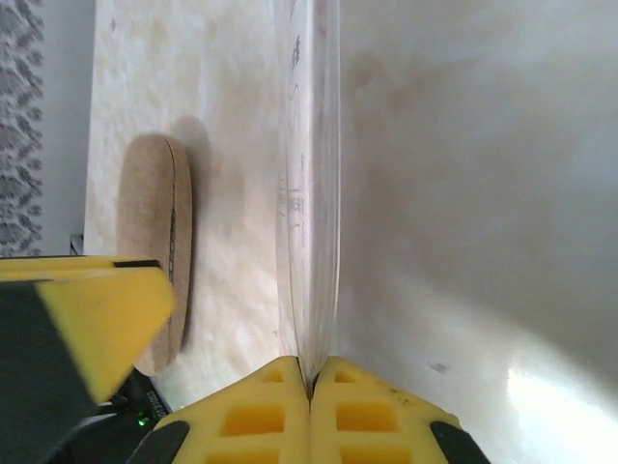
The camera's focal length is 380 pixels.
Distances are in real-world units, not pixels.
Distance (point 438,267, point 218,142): 0.15 m
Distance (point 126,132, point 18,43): 0.18 m
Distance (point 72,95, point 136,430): 0.37 m
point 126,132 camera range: 0.33 m
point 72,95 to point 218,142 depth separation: 0.21 m
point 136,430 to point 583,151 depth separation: 0.19 m
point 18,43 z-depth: 0.38 m
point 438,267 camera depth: 0.13 m
